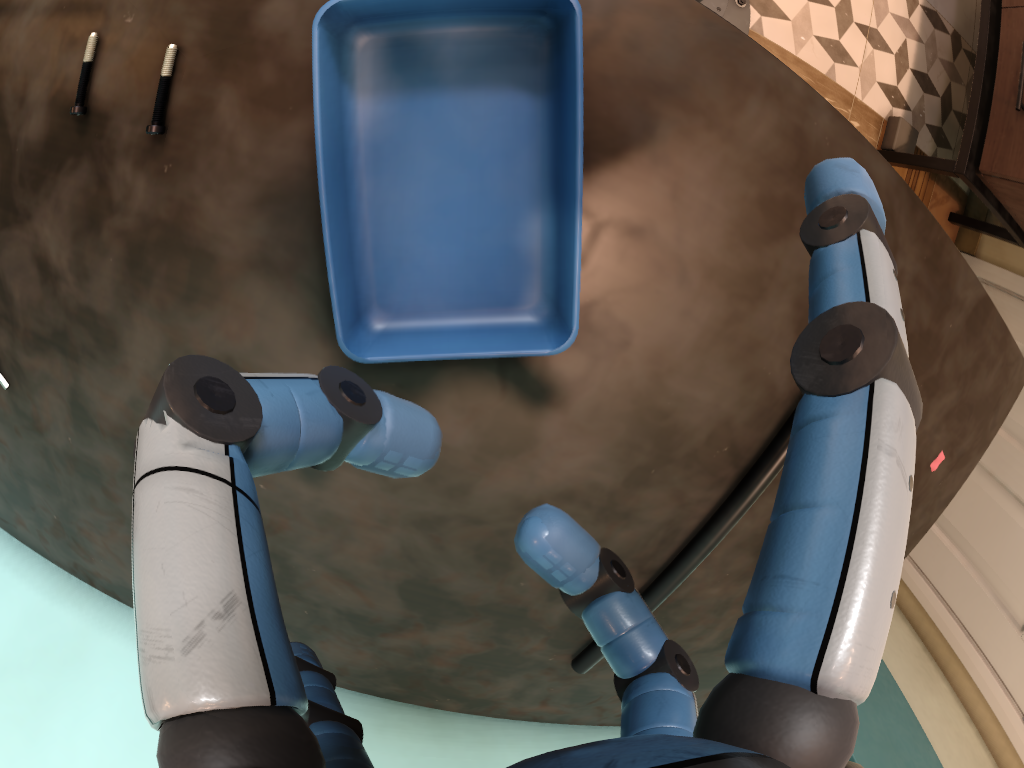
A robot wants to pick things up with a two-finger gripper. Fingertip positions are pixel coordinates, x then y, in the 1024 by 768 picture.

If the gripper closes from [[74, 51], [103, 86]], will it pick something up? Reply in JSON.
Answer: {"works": false, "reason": "slips"}

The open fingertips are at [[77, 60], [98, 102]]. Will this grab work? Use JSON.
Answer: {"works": false, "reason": "slips"}

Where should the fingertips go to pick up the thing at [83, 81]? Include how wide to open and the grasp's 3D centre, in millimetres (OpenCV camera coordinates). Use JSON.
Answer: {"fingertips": [[68, 81], [107, 80]], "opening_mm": 34, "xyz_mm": [-215, -154, 138]}

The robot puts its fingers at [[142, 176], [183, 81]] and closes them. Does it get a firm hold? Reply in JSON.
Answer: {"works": false, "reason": "slips"}

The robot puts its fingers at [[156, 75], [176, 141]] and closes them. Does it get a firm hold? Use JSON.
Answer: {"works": false, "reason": "slips"}

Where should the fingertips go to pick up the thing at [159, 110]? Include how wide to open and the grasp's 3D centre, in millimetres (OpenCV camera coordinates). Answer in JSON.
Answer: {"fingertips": [[130, 98], [203, 94]], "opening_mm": 46, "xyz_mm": [-161, -133, 152]}

